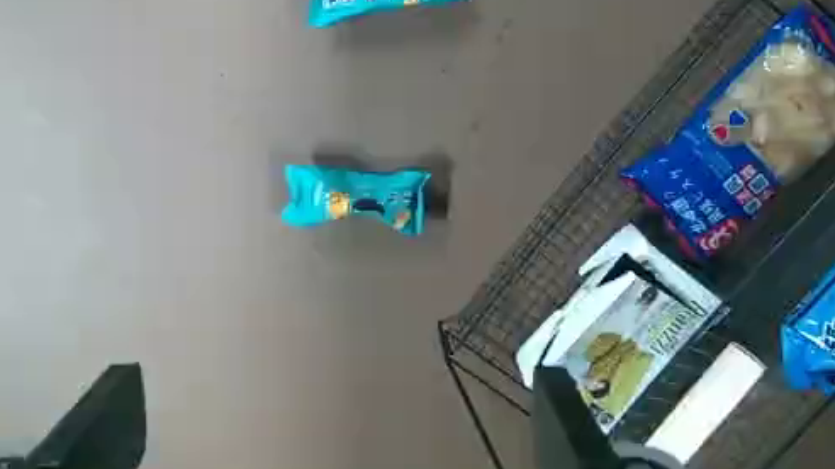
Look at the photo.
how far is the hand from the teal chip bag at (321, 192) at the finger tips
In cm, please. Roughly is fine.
About 38 cm.
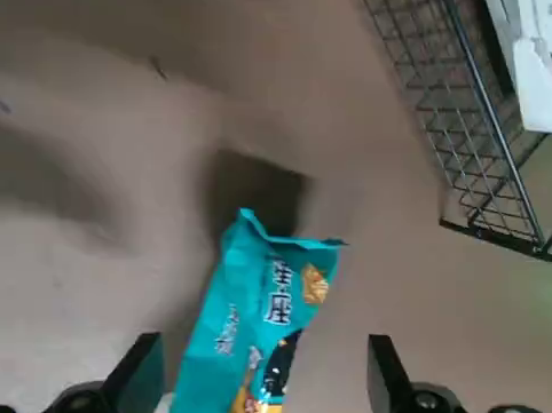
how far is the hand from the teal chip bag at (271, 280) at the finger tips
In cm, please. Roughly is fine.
About 2 cm.
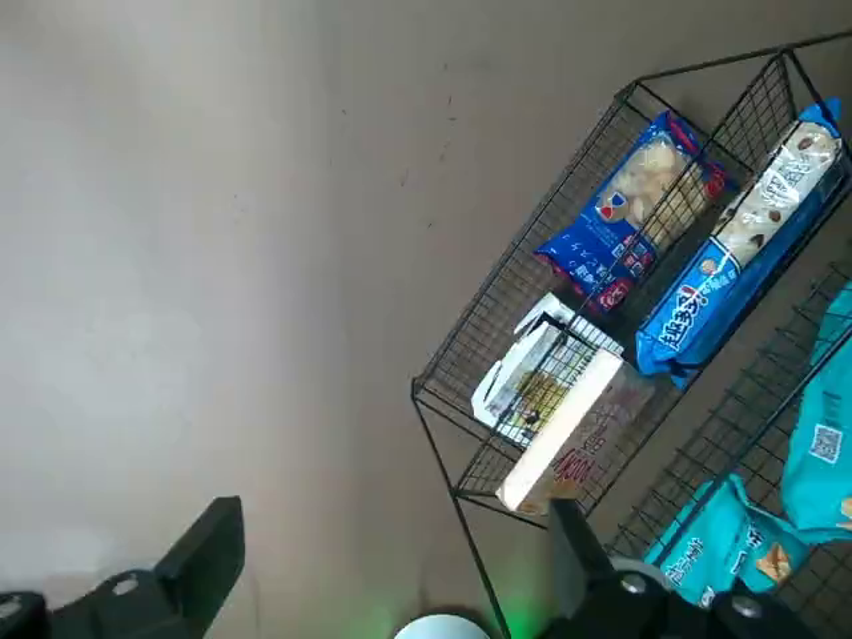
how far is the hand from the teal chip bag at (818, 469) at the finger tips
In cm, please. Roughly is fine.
About 20 cm.
